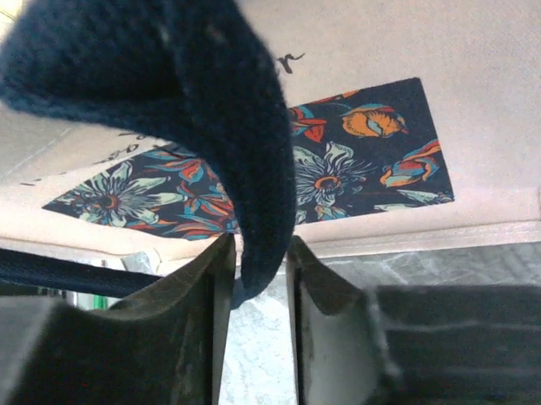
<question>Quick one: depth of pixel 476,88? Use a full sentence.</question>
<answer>The camera is separated from pixel 476,88 by 11.6cm.</answer>
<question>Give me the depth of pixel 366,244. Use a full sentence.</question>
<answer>Pixel 366,244 appears at a camera distance of 24.9cm.</answer>
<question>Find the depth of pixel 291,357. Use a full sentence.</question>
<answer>Pixel 291,357 sits 25.9cm from the camera.</answer>
